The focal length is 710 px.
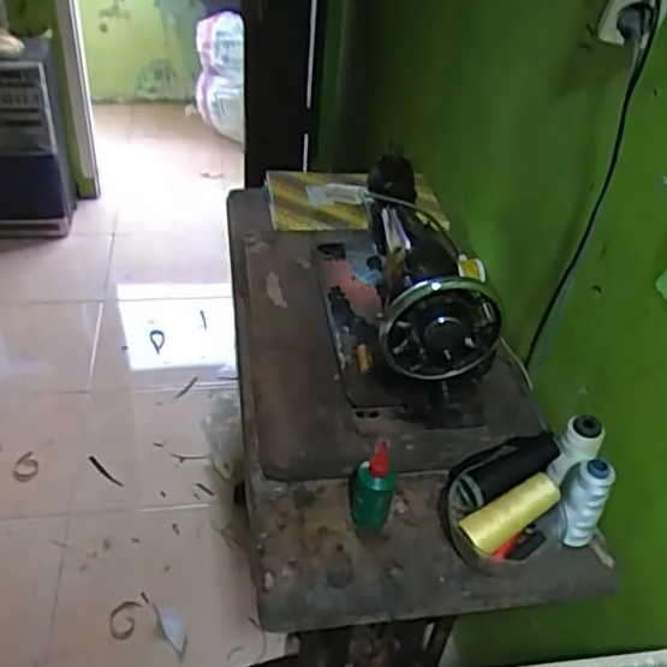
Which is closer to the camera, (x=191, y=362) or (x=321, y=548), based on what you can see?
(x=321, y=548)

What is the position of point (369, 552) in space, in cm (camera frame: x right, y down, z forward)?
(3.9, 23.4, 76.2)

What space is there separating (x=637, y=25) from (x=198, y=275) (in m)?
2.229

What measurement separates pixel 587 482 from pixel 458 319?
0.707 feet

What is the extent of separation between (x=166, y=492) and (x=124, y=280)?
4.263 ft

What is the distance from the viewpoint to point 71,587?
147.5 centimetres

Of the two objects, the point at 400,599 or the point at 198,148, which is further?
the point at 198,148

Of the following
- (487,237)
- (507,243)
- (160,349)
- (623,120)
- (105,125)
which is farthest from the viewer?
(105,125)

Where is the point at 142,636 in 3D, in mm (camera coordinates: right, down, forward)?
(-376, 597, 1405)

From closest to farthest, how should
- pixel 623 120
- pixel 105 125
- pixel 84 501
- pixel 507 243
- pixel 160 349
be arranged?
pixel 623 120 < pixel 507 243 < pixel 84 501 < pixel 160 349 < pixel 105 125

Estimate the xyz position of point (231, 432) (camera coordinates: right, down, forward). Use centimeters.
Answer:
(-23.9, 23.1, 167.0)

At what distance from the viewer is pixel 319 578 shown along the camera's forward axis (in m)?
0.738

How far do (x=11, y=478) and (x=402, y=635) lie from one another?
97.2 centimetres

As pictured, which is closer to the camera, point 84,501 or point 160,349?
point 84,501

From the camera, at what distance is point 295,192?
127.6 centimetres

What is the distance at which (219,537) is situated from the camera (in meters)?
1.608

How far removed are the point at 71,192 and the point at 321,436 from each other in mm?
1811

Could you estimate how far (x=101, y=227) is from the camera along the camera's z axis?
254.5 centimetres

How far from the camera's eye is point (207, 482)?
1712mm

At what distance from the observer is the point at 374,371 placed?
93.7 cm

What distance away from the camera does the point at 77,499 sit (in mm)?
1641

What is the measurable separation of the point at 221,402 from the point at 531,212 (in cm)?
93.8

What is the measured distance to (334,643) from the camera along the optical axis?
4.230 ft
